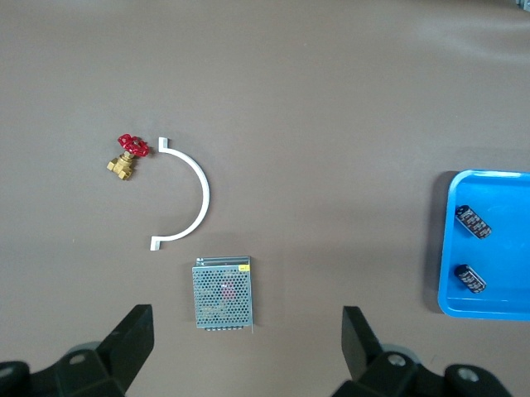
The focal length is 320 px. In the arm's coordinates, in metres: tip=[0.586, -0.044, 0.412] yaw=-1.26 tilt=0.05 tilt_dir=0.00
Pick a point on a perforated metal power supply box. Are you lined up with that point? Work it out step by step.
Perforated metal power supply box: at (221, 279)
Where the gripper would land: (258, 227)
Offset right in the image ≈ -0.066 m
Offset up in the image ≈ -0.083 m
Image right, in the arm's axes = (cos(yaw), sin(yaw)) = (cos(-1.26), sin(-1.26)) = (0.306, -0.952)
Image up, in the arm's axes = (-sin(yaw), cos(yaw)) = (0.952, 0.306)
Move = offset right * image right + offset up * image up = -0.066 * (0.306, -0.952) + (-0.083) * (0.952, 0.306) = (-0.099, 0.037) m
Goal = tip + move = (0.586, -0.044) + (-0.099, 0.037) = (0.487, -0.007) m
Length of the move = sqrt((-0.099)^2 + 0.037^2) = 0.106 m
Lined up (within 0.02 m)? 0.106 >= 0.02, so no
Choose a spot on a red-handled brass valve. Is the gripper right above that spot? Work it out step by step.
Red-handled brass valve: at (135, 146)
Where the gripper would land: (258, 227)
Offset right in the image ≈ -0.201 m
Offset up in the image ≈ 0.145 m
Image right, in the arm's axes = (cos(yaw), sin(yaw)) = (cos(-1.26), sin(-1.26)) = (0.306, -0.952)
Image up, in the arm's axes = (-sin(yaw), cos(yaw)) = (0.952, 0.306)
Move = offset right * image right + offset up * image up = -0.201 * (0.306, -0.952) + 0.145 * (0.952, 0.306) = (0.077, 0.236) m
Goal = tip + move = (0.586, -0.044) + (0.077, 0.236) = (0.663, 0.192) m
Length of the move = sqrt(0.077^2 + 0.236^2) = 0.248 m
Lined up (within 0.02 m)? 0.248 >= 0.02, so no
